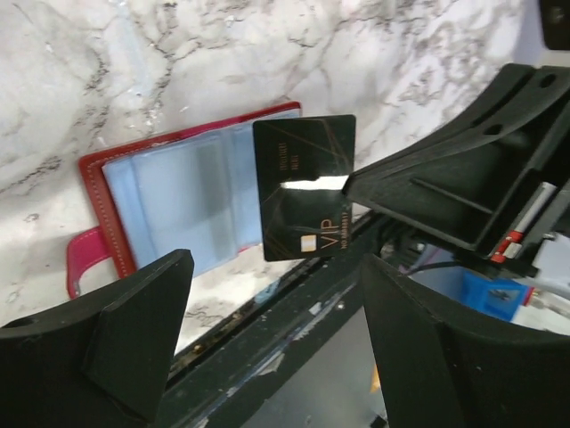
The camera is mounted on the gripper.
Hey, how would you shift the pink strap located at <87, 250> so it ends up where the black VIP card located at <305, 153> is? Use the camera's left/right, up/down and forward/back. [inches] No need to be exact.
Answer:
Right 5 inches / up 2 inches / back 1 inch
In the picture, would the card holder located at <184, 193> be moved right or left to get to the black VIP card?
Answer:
Right
